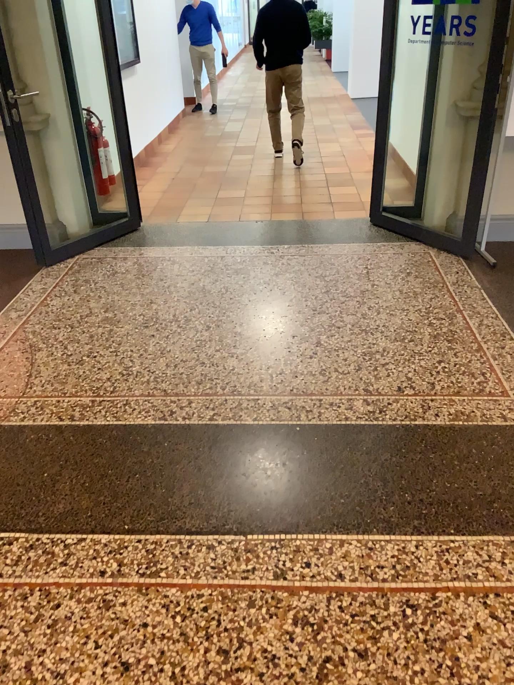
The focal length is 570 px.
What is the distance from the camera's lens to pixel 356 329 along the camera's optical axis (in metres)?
2.94

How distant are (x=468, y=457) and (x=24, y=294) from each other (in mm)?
2696

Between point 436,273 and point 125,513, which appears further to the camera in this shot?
point 436,273

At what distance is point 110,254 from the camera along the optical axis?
13.1ft

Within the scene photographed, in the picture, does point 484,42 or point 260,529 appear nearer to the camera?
point 260,529

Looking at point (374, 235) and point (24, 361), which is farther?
point (374, 235)

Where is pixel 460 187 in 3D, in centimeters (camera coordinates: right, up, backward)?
(137, 99, -380)

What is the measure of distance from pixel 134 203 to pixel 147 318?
1.44 meters

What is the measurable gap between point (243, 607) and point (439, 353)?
1596 millimetres

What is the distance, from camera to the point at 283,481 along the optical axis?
2.00 metres

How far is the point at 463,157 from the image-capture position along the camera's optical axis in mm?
3744

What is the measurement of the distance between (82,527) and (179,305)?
1629 millimetres

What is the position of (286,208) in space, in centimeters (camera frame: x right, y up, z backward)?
(25, 104, -468)

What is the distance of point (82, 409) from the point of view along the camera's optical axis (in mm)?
2412

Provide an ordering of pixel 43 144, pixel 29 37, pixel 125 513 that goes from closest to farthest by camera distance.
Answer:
pixel 125 513
pixel 29 37
pixel 43 144

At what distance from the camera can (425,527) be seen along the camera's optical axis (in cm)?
179

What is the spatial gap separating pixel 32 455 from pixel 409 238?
2926mm

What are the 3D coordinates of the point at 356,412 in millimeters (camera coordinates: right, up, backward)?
(410, -315, -2330)

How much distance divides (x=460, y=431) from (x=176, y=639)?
1.29 m

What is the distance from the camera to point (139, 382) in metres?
2.57

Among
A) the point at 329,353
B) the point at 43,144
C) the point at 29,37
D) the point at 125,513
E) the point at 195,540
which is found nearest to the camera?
the point at 195,540

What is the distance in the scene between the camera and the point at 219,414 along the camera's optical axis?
7.70ft

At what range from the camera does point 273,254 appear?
3887 mm
